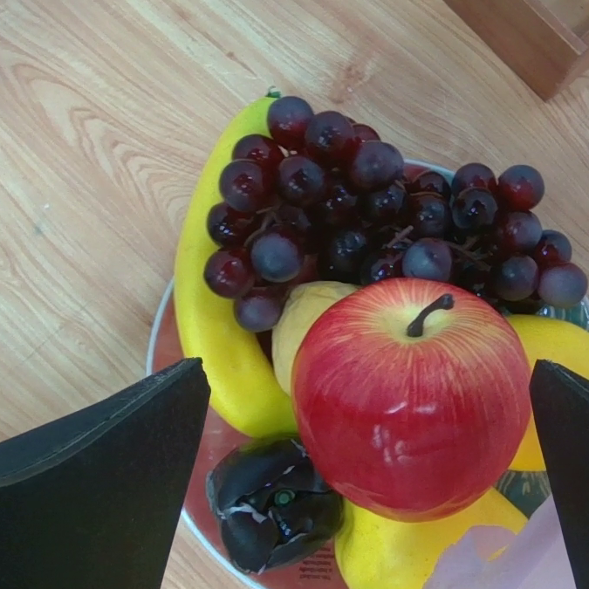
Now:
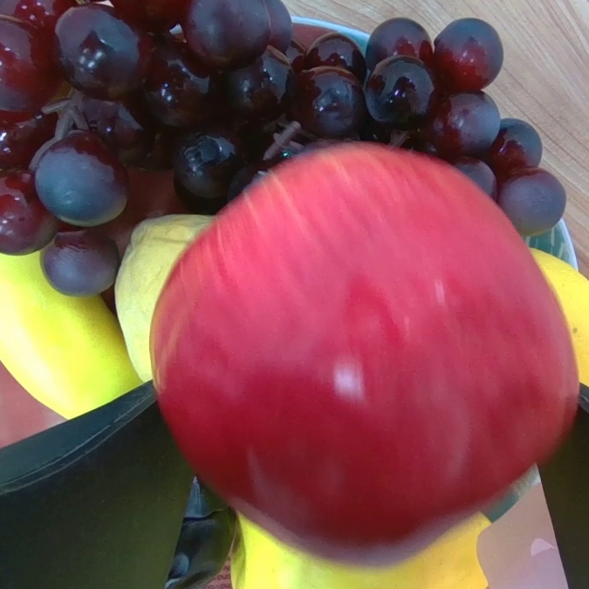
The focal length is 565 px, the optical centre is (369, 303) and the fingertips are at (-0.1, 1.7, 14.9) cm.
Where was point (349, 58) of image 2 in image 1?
[440, 187]
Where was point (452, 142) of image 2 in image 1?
[509, 243]
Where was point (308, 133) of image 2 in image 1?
[415, 233]
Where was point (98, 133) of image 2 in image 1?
[289, 226]
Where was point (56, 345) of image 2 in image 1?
[230, 365]
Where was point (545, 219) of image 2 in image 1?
[573, 296]
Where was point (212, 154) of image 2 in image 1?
[352, 243]
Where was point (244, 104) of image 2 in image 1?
[375, 213]
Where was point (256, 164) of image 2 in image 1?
[379, 251]
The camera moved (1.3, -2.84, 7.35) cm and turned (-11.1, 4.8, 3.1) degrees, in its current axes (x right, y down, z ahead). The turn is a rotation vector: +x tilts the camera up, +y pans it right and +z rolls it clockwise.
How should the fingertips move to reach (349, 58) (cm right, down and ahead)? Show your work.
Match in image 1: (440, 187)
Lens distortion: small
Corrected for the turn = (440, 187) rotated by (11.1, -4.8, -3.1) degrees = (385, 65)
Parallax in x = 385 - 349 = 36 px
Pixels from centre = 385 - 369 = 16 px
Depth = (focal length * move right - pixels from centre * move ahead) / parallax = (565 * 1.3 - 16 * 7.35) / 36 = (734.5 - 117.6) / 36 = 616.9 / 36 = 17.1 cm
Right of the camera = (x - centre x) * depth / focal length = (349 - 369) * 17.1 / 565 = -0.6 cm
Down from the camera = (y - centre y) * depth / focal length = (58 - 303) * 17.1 / 565 = -7.4 cm
From the fingertips = (right, down, depth) - fingertips = (-0.6, -7.4, 17.1) - (-0.1, 1.7, 14.9) = (-0.5, -9.1, 2.2) cm
Between the fingers? no
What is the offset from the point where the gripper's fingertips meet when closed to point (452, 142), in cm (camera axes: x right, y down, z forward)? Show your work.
Match in image 1: (509, 243)
Lens distortion: small
Corrected for the turn = (509, 243) rotated by (11.1, -4.8, -3.1) degrees = (458, 124)
Parallax in y = 124 - 142 = -18 px
Pixels from centre = 124 - 303 = -179 px
Depth = (focal length * move down - pixels from centre * move ahead) / parallax = (565 * (-2.84) - (-179) * 7.35) / (-18) = (-1604.6 - (-1315.65)) / (-18) = -288.95 / (-18) = 16.1 cm
Right of the camera = (x - centre x) * depth / focal length = (452 - 369) * 16.1 / 565 = 2.4 cm
Down from the camera = (y - centre y) * depth / focal length = (142 - 303) * 16.1 / 565 = -4.6 cm
From the fingertips = (right, down, depth) - fingertips = (2.4, -4.6, 16.1) - (-0.1, 1.7, 14.9) = (2.5, -6.3, 1.2) cm
Between the fingers? no
